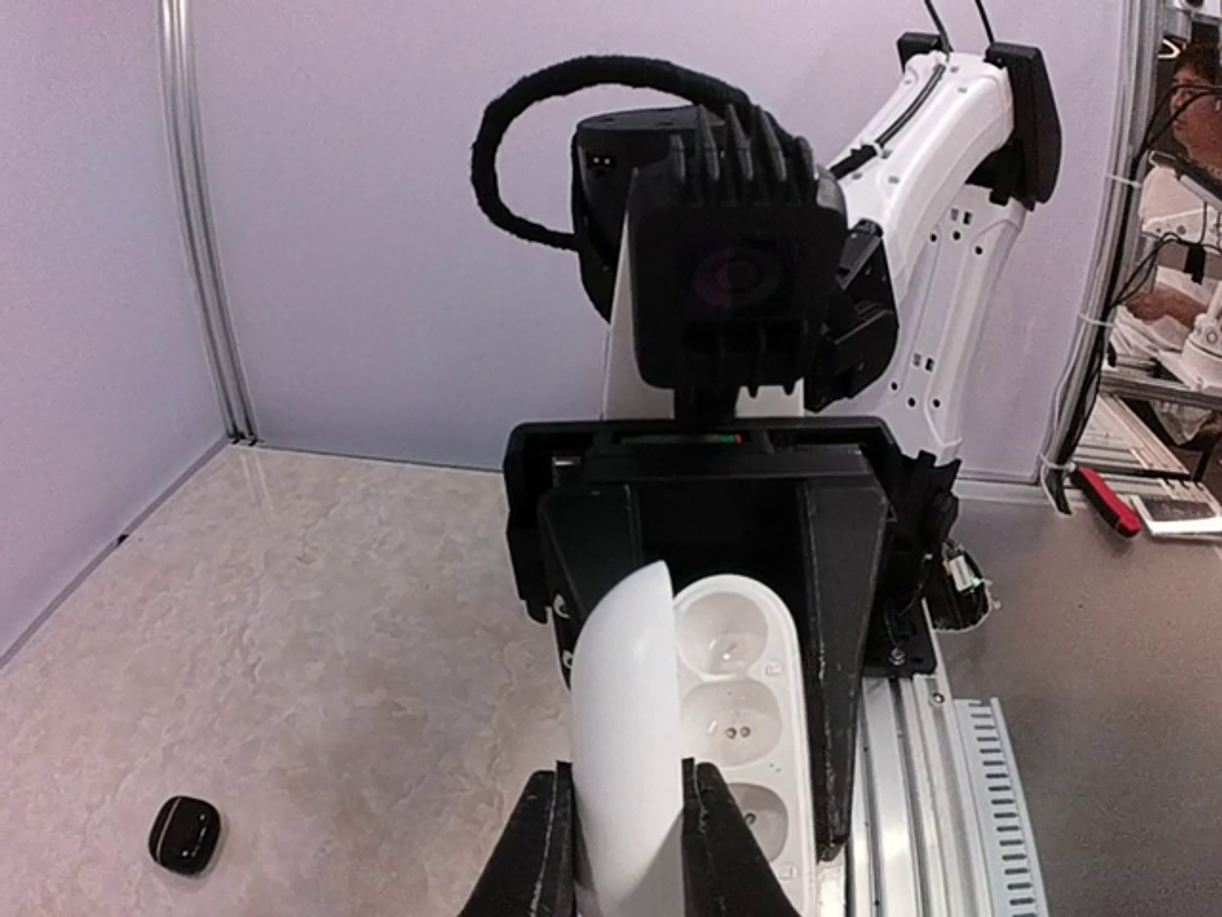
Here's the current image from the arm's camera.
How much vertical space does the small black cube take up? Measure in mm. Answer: 22 mm
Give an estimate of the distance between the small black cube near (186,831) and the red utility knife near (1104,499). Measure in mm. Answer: 889 mm
